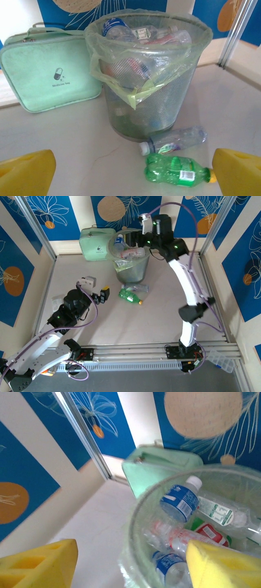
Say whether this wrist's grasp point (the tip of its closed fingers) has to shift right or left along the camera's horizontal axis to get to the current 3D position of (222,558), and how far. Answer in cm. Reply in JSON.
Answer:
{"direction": "right", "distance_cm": 3.9}

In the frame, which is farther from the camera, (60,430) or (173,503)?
(60,430)

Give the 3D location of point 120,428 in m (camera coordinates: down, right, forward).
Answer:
(-0.223, -0.033, 0.576)

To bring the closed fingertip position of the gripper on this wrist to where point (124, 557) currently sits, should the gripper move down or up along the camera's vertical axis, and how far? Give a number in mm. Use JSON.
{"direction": "down", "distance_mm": 75}

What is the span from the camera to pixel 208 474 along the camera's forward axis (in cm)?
33.0

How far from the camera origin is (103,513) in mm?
714

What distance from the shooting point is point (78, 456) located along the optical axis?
75.7cm

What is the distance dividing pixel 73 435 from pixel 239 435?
0.62 m

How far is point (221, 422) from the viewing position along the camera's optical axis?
0.35 metres

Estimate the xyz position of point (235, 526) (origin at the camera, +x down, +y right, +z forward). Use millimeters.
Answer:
(62, 178, 268)

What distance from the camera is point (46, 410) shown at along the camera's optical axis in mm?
596

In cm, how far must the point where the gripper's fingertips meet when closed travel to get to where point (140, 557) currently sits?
18.0

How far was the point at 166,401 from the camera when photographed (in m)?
0.39

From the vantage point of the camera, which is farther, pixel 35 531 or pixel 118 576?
pixel 35 531

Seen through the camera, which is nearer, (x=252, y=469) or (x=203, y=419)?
(x=252, y=469)

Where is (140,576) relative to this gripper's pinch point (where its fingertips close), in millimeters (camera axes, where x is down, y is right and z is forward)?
(89, 15, 133)

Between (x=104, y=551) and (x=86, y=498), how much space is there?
0.35 metres

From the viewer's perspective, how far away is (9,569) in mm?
60

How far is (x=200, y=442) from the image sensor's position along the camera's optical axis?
42.0cm

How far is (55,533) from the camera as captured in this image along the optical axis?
2.442 ft

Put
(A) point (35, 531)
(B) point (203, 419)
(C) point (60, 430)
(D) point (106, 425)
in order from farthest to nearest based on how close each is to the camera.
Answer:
(A) point (35, 531)
(C) point (60, 430)
(D) point (106, 425)
(B) point (203, 419)

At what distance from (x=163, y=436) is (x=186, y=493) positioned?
25.5cm

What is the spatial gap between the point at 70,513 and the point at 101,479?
24.2 cm

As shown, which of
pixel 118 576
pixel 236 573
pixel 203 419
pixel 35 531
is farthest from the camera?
pixel 35 531

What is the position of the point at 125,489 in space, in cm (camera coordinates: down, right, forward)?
(-0.3, -2.1, 77.6)

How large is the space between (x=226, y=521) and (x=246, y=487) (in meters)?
0.08

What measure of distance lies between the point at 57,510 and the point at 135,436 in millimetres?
500
